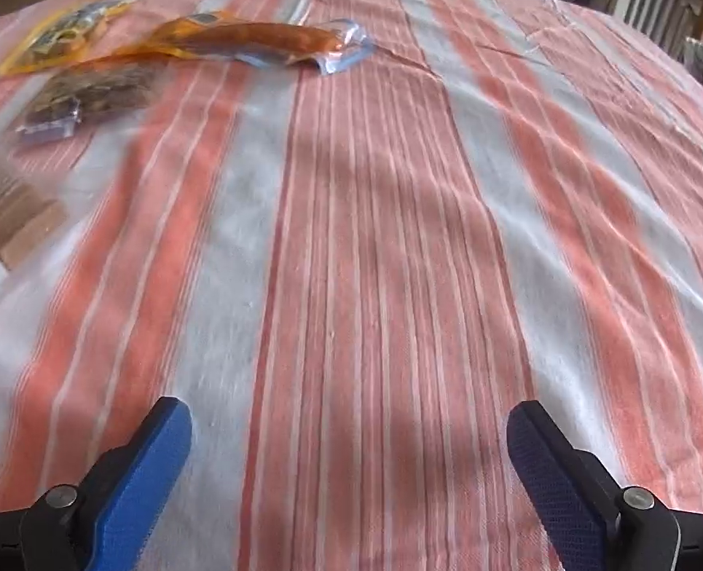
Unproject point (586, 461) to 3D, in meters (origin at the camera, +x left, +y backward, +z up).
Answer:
(-0.049, -0.079, -0.036)

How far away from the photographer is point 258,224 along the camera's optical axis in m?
0.159

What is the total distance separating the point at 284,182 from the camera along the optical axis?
0.571 ft

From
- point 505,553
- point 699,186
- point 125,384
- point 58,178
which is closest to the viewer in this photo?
point 505,553

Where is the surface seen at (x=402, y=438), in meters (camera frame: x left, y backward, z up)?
(-0.014, -0.114, -0.041)

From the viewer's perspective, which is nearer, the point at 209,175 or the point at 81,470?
the point at 81,470

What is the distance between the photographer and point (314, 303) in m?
0.139

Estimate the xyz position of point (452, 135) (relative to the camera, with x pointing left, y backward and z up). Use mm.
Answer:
(-49, -204, 72)

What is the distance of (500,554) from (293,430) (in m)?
0.064

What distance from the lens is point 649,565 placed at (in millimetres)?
48

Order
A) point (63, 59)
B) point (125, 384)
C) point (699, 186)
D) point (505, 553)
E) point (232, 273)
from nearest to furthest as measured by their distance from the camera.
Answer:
point (505, 553) < point (125, 384) < point (232, 273) < point (699, 186) < point (63, 59)

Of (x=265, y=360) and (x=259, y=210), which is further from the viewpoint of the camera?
(x=259, y=210)

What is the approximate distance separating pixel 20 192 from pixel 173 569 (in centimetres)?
14.5

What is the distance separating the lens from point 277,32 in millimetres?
232

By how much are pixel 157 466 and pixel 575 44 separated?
1.377 ft

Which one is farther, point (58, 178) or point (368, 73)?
point (368, 73)

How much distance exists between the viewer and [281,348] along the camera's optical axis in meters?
0.129

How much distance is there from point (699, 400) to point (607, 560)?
0.336 feet

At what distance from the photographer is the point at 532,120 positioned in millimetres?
219

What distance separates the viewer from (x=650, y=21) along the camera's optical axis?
135.7cm

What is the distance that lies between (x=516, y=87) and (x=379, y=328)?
0.645 feet

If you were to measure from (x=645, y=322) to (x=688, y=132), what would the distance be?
208mm

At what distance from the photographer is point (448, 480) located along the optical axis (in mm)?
107
